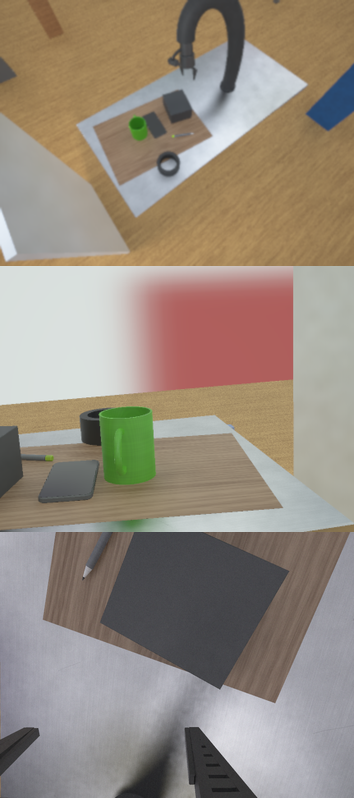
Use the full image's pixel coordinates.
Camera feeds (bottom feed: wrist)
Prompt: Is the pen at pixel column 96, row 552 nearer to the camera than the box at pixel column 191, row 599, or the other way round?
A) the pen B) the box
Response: B

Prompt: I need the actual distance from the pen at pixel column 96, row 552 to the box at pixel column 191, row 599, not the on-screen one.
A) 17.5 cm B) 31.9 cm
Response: A

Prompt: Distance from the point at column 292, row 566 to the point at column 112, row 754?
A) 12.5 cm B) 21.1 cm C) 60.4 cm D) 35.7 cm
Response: D

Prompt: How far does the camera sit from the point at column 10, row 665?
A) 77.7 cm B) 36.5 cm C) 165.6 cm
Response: B

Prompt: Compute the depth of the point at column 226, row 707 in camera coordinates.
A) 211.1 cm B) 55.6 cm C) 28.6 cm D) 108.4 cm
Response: C

